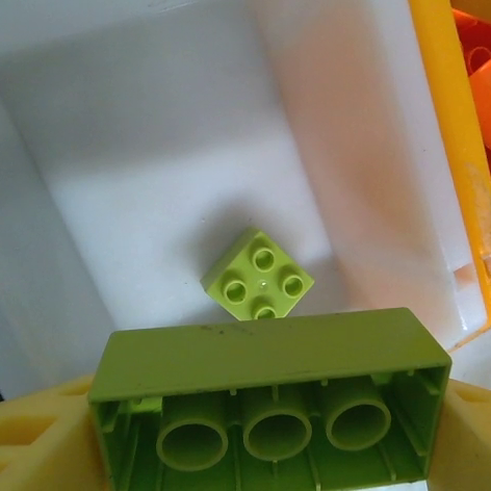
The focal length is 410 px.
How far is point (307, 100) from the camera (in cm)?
15.3
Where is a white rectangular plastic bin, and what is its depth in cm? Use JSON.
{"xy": [127, 129], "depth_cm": 15.6}
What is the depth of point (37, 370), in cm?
8.9
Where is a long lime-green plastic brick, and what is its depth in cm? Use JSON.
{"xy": [312, 403], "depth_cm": 8.4}
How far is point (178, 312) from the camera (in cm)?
17.1
